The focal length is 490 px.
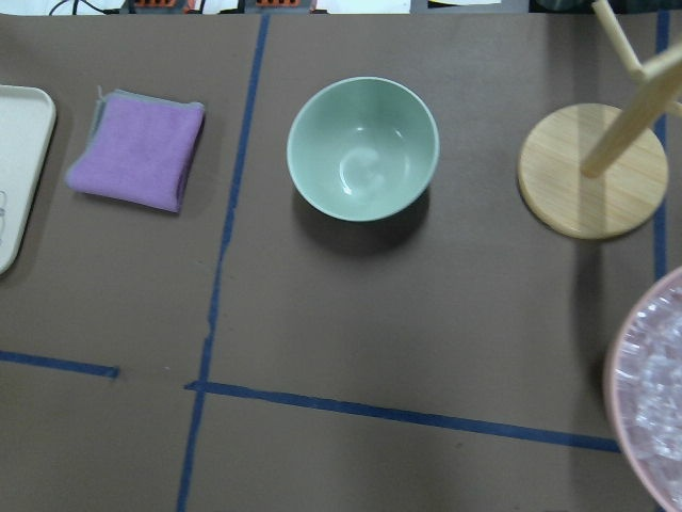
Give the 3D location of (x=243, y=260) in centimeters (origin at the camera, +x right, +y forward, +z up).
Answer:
(-9.8, 49.0, -0.6)

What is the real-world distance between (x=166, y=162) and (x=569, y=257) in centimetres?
40.1

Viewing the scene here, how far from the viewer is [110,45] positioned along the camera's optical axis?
0.574m

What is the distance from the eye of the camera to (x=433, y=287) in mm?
455

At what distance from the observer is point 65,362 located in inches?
19.61

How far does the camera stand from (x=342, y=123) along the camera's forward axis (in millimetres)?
471

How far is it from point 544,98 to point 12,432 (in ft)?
2.032

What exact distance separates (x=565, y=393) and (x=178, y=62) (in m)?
0.518

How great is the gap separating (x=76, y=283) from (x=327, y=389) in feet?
0.945

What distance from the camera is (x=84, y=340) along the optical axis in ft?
1.640

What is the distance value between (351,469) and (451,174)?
28.6cm

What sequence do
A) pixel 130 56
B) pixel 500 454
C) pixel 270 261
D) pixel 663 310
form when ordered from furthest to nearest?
pixel 130 56, pixel 270 261, pixel 500 454, pixel 663 310

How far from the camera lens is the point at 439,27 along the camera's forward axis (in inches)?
20.03

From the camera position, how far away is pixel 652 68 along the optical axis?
28.1 centimetres

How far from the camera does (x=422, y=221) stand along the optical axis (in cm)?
46.9

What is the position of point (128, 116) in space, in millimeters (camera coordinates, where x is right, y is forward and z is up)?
(-232, 534, 149)

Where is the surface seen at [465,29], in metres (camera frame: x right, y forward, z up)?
(0.125, 0.503, 0.230)

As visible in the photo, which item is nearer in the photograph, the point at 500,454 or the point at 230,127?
the point at 500,454

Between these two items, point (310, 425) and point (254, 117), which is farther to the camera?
point (254, 117)

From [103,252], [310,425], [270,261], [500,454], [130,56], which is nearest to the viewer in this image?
[500,454]

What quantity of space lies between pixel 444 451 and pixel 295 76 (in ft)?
1.306

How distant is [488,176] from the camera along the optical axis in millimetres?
467

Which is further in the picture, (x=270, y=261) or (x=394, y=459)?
(x=270, y=261)
